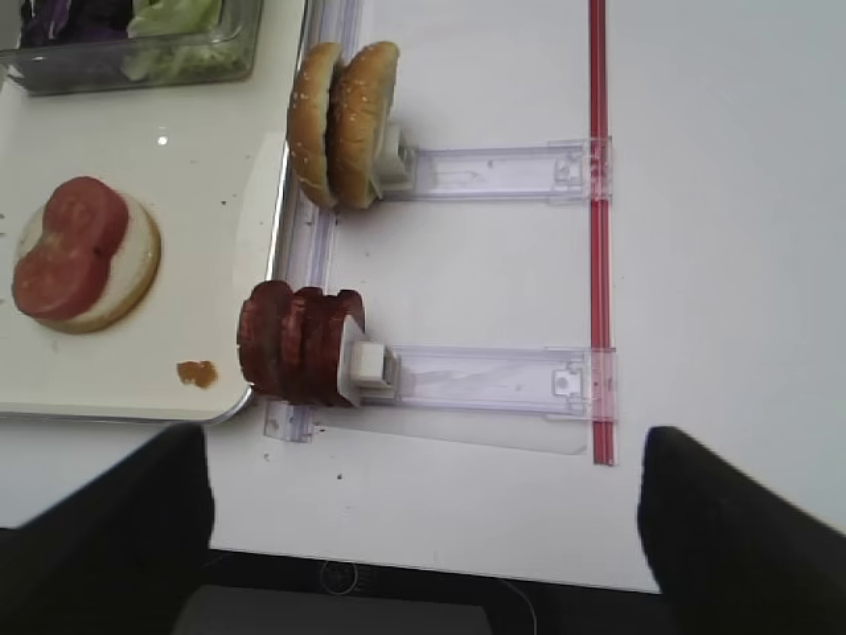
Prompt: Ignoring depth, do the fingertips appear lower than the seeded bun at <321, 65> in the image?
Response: yes

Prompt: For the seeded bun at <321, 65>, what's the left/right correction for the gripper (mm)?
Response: 50 millimeters left

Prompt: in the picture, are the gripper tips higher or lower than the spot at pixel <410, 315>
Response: lower

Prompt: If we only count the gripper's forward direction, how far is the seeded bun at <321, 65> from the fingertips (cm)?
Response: 24.0 centimeters

